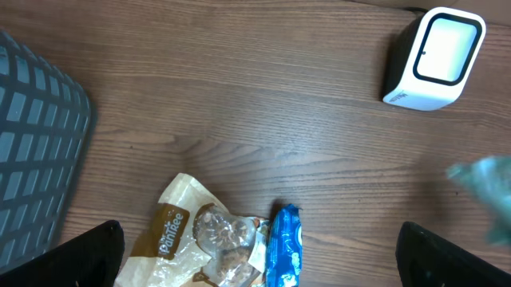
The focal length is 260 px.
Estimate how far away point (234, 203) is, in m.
0.39
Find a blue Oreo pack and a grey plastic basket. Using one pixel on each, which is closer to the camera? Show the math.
Blue Oreo pack: at (284, 245), depth ≈ 35.0 cm
Grey plastic basket: at (46, 110), depth ≈ 26.9 cm
Compare the depths: 26.9 < 35.0
Closer: grey plastic basket
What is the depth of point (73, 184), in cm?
37.6
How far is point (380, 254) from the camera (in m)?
0.40
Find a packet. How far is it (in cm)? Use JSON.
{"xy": [200, 249], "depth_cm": 34.9}
